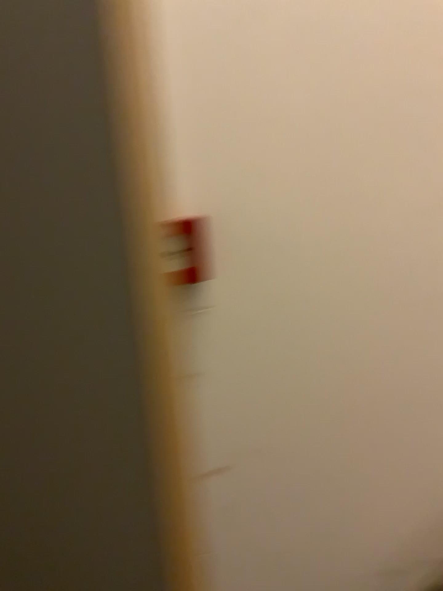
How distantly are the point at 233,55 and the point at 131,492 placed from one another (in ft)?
1.95

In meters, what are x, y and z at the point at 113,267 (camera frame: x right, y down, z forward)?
(-0.05, -0.01, 0.22)

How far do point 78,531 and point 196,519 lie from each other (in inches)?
21.2

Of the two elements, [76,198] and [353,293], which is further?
[353,293]

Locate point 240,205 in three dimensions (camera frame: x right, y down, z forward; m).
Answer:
(0.03, -0.12, 0.69)

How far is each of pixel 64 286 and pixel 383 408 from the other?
26.3 inches

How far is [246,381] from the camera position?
0.74 metres

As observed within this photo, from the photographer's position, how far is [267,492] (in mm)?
771

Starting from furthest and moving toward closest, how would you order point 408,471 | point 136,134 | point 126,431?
point 408,471 > point 126,431 > point 136,134

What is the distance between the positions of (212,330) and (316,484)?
0.31 meters

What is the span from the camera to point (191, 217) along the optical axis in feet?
2.24

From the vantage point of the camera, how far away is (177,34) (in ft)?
2.12

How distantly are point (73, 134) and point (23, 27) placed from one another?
5cm

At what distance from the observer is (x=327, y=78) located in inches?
26.8

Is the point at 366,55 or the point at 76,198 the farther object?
the point at 366,55

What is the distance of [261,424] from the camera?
751 millimetres

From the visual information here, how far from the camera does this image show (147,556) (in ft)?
0.81

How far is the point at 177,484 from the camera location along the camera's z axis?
0.78 feet

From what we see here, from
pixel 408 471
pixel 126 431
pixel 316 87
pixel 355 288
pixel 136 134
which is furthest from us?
pixel 408 471

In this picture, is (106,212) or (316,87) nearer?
(106,212)

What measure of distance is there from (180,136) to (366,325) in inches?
15.4

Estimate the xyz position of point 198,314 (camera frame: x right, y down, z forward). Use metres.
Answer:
(-0.03, 0.04, 0.70)

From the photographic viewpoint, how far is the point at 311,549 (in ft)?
2.62
